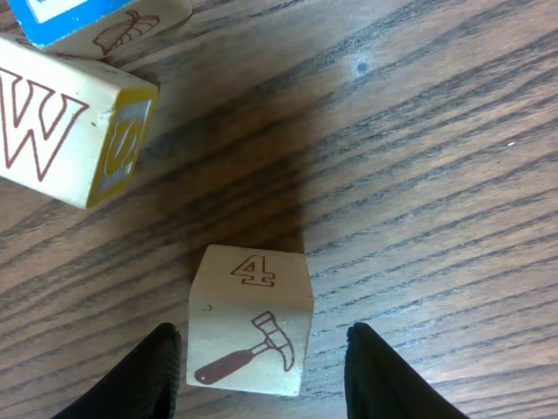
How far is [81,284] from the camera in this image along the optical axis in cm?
12.2

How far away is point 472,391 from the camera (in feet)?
0.442

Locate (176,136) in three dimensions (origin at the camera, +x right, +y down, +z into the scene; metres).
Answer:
(-0.030, -0.021, 0.107)

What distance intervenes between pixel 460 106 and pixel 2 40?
110 mm

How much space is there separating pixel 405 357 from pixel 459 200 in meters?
0.056

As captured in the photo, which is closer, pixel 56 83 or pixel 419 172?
pixel 56 83

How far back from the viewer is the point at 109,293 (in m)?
0.123

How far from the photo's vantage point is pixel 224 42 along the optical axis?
3.93 inches

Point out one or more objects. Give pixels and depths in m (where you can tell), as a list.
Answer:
- pale block (249, 320): 0.090 m
- blue-printed cube (74, 14)

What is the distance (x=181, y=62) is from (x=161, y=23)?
0.012 m

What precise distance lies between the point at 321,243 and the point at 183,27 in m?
0.073

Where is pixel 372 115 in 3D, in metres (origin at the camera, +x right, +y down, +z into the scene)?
(0.026, -0.026, 0.106)

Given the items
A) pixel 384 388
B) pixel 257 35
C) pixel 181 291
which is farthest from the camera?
pixel 181 291

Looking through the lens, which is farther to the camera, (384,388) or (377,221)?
(377,221)

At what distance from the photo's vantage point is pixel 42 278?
0.397 feet

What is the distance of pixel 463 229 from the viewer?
0.382 ft

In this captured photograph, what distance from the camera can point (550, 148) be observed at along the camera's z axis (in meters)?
0.109

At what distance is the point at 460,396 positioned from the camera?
13.5cm
